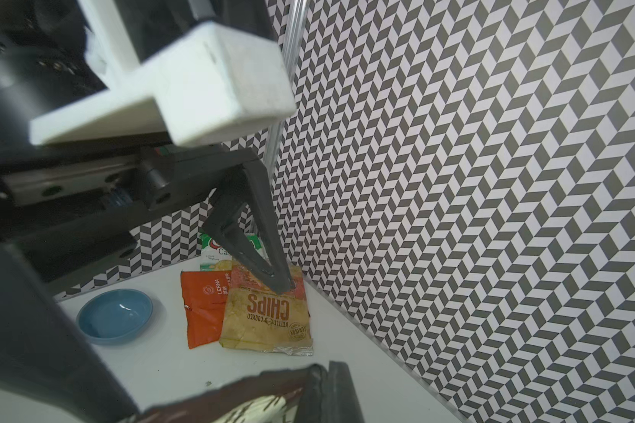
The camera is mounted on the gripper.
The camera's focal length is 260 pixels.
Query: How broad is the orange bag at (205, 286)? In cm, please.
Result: About 8.6 cm across.
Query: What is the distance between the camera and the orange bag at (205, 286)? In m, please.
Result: Its depth is about 0.640 m.
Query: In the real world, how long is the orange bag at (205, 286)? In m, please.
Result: I'd put the orange bag at (205, 286) at 0.177 m.
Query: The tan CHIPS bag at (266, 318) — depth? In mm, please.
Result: The camera is 612 mm from the tan CHIPS bag at (266, 318).
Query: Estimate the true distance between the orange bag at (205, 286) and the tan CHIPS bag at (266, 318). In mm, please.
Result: They're about 173 mm apart.
